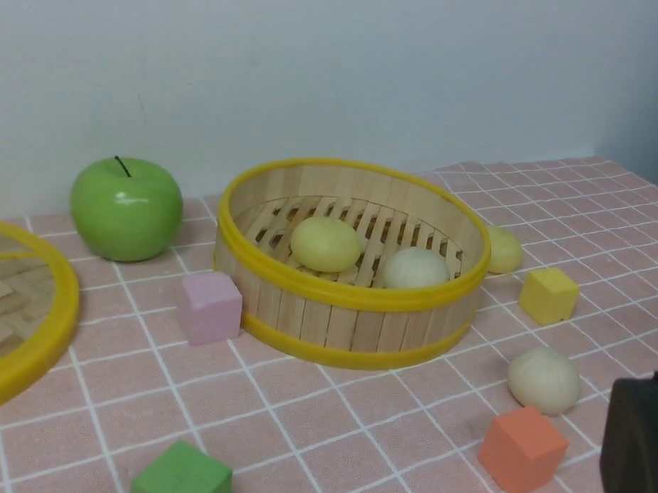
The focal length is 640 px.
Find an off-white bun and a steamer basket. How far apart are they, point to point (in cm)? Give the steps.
Off-white bun: pixel (545, 379), depth ~ 44.5 cm
Steamer basket: pixel (341, 323), depth ~ 43.6 cm
Gap in the image plane ~ 14.5 cm
Depth gap = 44.5 - 43.6 = 0.9 cm
Straight-line distance = sqrt(gap in the image plane**2 + depth gap**2) = sqrt(14.5**2 + 0.9**2) = 14.5 cm
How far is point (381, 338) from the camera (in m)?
0.449
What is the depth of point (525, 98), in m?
0.791
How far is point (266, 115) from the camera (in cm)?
59.0
